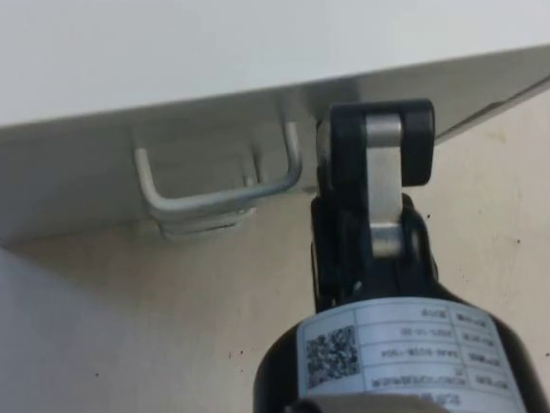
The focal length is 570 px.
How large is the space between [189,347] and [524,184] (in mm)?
360

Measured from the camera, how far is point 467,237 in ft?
1.845

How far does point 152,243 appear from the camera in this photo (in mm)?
518

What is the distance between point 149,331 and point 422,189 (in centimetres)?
28.9

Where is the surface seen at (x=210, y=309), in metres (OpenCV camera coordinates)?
(-0.058, 0.094, 0.519)

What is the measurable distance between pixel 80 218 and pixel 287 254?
0.630 ft

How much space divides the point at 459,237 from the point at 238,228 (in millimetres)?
214

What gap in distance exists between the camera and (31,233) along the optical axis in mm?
457

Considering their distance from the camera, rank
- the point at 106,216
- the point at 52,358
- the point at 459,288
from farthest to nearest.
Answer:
the point at 459,288 > the point at 52,358 > the point at 106,216

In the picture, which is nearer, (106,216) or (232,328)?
(106,216)

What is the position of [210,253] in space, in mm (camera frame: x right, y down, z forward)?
(-59, 43, 525)

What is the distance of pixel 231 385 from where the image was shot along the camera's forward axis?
1.688ft

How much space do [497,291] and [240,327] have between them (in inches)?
9.84

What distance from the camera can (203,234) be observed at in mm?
524

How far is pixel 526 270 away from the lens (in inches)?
22.31

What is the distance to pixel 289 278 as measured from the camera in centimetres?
53.3

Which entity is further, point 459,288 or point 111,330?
point 459,288

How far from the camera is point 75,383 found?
0.496 m

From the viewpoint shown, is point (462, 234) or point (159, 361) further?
point (462, 234)

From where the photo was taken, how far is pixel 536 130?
0.585 m

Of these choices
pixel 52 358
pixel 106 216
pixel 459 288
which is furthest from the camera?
pixel 459 288

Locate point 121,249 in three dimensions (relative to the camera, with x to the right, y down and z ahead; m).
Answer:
(-0.137, 0.038, 0.514)

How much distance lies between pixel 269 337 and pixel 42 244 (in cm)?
21.8
